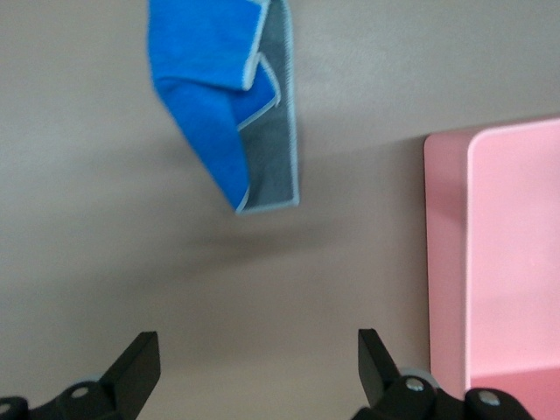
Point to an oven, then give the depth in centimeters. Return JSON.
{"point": null, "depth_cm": null}
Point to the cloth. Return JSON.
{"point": [227, 115]}
